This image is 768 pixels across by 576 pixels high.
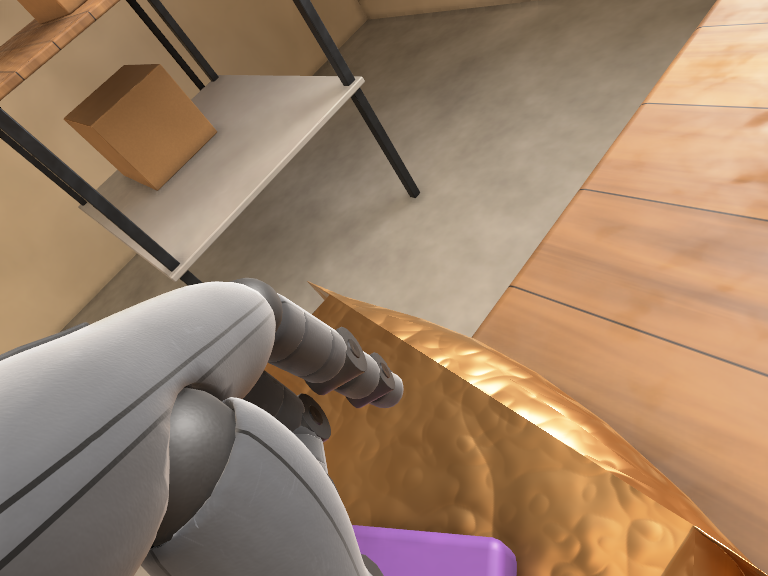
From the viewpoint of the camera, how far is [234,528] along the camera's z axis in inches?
3.07

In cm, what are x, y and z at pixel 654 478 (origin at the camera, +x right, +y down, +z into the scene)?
(10.1, 7.1, 19.4)

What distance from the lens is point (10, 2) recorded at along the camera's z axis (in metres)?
1.968

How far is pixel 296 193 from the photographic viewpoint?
216.1 cm

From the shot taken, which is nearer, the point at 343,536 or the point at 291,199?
the point at 343,536

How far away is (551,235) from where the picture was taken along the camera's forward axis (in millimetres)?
350

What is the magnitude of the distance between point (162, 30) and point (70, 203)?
87.4cm

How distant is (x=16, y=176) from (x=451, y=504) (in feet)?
8.285

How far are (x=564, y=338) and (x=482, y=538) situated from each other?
0.497 ft

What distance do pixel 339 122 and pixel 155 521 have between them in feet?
7.999

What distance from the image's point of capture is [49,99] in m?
2.134

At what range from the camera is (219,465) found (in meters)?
0.080

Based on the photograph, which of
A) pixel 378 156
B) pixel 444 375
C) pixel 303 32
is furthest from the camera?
pixel 303 32

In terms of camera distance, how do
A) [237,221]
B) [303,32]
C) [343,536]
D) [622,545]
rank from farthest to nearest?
[303,32] → [237,221] → [622,545] → [343,536]

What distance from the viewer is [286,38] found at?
2.714m

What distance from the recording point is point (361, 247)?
1736mm

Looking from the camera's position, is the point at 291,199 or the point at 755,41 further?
the point at 291,199

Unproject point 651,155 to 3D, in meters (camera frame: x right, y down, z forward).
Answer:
(0.181, -0.090, 0.352)

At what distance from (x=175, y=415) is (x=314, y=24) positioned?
4.735ft

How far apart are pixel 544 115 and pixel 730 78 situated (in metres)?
1.438

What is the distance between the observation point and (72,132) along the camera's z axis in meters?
2.219

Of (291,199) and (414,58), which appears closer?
(291,199)

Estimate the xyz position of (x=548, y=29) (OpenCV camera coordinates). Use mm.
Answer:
(638, -1002, 2015)
